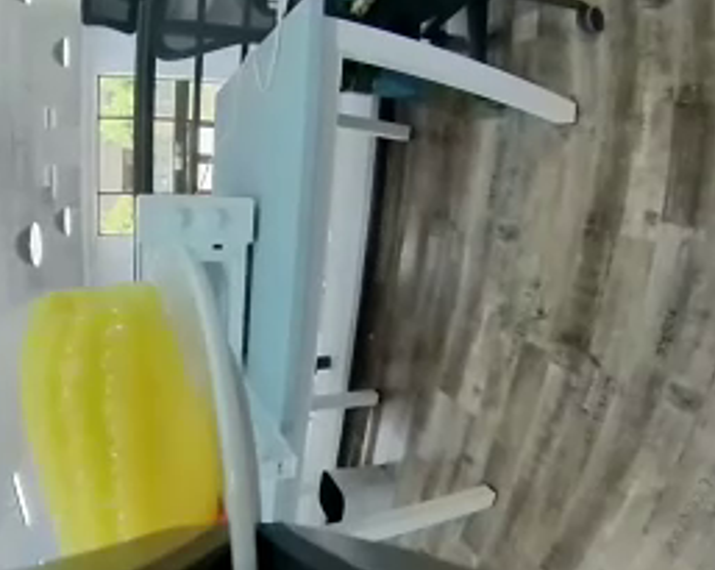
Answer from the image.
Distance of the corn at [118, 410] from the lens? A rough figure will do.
Around 9 centimetres.
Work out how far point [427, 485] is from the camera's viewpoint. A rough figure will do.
About 157 centimetres.
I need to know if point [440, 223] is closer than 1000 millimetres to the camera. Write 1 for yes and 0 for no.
0
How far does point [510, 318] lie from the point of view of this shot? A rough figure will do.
It's 129 centimetres away.
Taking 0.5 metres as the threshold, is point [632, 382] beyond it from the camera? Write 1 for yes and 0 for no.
1
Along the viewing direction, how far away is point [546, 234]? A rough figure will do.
It's roughly 118 centimetres from the lens.
